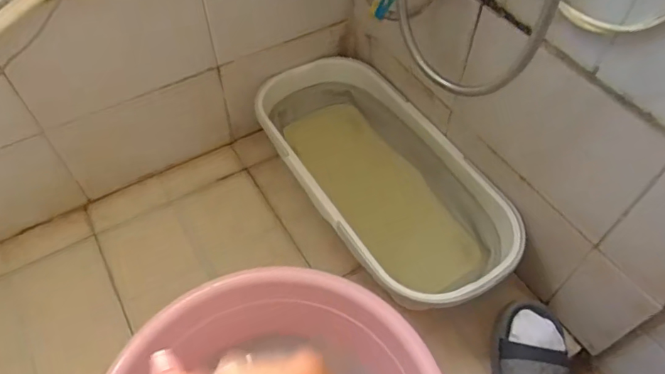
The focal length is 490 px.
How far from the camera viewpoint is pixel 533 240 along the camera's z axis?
29.78 inches

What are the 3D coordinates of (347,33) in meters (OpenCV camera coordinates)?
(0.029, -0.291, 0.939)

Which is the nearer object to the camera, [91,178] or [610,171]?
[610,171]

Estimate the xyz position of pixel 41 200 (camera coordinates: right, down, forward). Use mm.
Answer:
(-508, 24, 863)

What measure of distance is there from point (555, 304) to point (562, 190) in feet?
0.71

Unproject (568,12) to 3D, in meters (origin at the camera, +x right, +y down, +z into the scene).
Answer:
(0.259, -0.191, 0.542)

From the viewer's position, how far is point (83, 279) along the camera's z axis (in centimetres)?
83.3

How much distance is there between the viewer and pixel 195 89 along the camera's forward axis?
0.89m

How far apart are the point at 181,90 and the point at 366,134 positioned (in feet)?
1.14

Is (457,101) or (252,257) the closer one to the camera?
(457,101)

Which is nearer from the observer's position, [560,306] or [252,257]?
[560,306]

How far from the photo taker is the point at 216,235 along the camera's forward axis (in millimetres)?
889

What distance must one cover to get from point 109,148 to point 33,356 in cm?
35.3

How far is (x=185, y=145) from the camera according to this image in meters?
0.94

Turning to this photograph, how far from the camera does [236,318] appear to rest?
0.66m

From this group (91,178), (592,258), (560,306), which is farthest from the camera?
(91,178)

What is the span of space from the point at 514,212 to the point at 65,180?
74.3 cm

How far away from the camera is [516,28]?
24.22 inches

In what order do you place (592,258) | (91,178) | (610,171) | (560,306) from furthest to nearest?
1. (91,178)
2. (560,306)
3. (592,258)
4. (610,171)

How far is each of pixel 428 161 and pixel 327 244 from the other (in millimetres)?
234

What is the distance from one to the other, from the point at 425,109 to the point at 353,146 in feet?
0.53

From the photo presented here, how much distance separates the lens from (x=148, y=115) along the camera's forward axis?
87.8 cm

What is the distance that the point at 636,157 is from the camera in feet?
1.78
